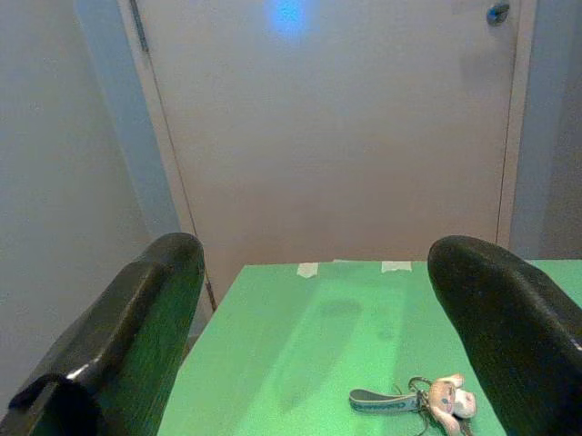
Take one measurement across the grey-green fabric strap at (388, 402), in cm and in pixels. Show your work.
Real size ≈ 6.3 cm
Opposite edges: (349, 400), (419, 404)
Size in the image = √((419 - 349)² + (404 - 400)²) = 70 px
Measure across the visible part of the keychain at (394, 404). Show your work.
Real size ≈ 11.0 cm
Opposite edges: (350, 404), (476, 404)
Size in the image = 476 - 350 = 126 px
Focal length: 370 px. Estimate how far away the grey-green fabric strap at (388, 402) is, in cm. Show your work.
Distance from the camera = focal length · real size / size in the image = 370 · 6.3 / 70 = 33.3 cm
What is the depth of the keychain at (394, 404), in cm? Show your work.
Distance from the camera = focal length · real size / size in the image = 370 · 11.0 / 126 = 32.3 cm
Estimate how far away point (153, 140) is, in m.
0.94
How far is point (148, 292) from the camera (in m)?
0.07
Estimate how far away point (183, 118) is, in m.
0.93
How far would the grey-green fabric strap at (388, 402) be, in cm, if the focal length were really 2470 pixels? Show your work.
Distance from the camera = focal length · real size / size in the image = 2470 · 6.3 / 70 = 222.3 cm
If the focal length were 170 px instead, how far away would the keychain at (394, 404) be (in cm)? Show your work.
Distance from the camera = focal length · real size / size in the image = 170 · 11.0 / 126 = 14.8 cm
